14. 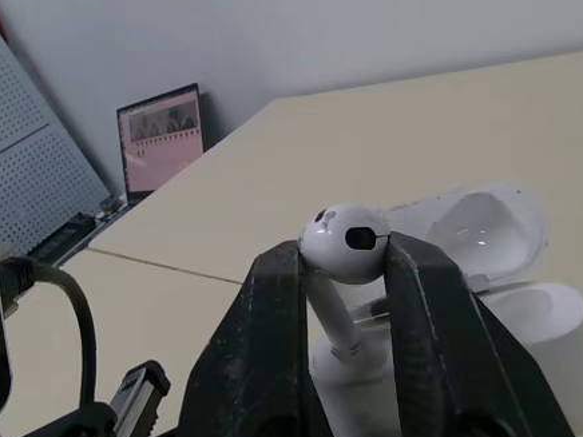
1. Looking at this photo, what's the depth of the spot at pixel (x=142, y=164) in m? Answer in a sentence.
Along the camera's viewing axis, the spot at pixel (x=142, y=164) is 1.130 m out.
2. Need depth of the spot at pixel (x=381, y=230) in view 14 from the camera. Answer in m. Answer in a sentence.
The camera sees the spot at pixel (x=381, y=230) in view 14 at a depth of 0.094 m.
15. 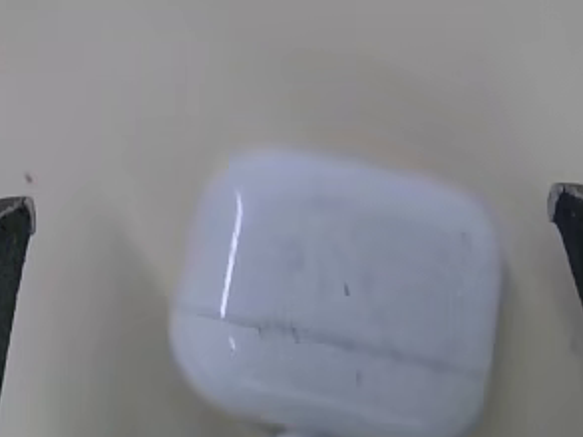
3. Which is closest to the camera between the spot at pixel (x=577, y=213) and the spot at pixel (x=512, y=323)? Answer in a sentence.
Of the spot at pixel (x=577, y=213) and the spot at pixel (x=512, y=323), nearest the camera position is the spot at pixel (x=577, y=213).
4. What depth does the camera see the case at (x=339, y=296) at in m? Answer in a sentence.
Seen from the camera, the case at (x=339, y=296) lies at a depth of 0.119 m.
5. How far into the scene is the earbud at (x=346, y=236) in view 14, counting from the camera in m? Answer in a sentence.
Looking through the camera, the earbud at (x=346, y=236) in view 14 is about 0.094 m away.
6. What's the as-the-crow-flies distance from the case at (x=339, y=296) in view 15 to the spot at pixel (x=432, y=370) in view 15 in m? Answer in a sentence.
In the real scene, the case at (x=339, y=296) in view 15 and the spot at pixel (x=432, y=370) in view 15 are separated by 0.018 m, point to point.
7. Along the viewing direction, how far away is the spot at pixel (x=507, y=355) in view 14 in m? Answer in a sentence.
The camera sees the spot at pixel (x=507, y=355) in view 14 at a depth of 0.066 m.
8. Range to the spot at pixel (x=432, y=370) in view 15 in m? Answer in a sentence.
Measured from the camera, the spot at pixel (x=432, y=370) in view 15 is 0.121 m away.
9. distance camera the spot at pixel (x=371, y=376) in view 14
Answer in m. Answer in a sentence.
The spot at pixel (x=371, y=376) in view 14 sits 0.104 m from the camera.
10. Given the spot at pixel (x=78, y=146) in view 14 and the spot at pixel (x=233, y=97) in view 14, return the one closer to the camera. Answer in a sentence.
Measured from the camera, the closer of the spot at pixel (x=78, y=146) in view 14 and the spot at pixel (x=233, y=97) in view 14 is the spot at pixel (x=233, y=97) in view 14.
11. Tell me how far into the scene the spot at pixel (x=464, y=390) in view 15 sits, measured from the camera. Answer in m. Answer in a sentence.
The spot at pixel (x=464, y=390) in view 15 is at a depth of 0.120 m.
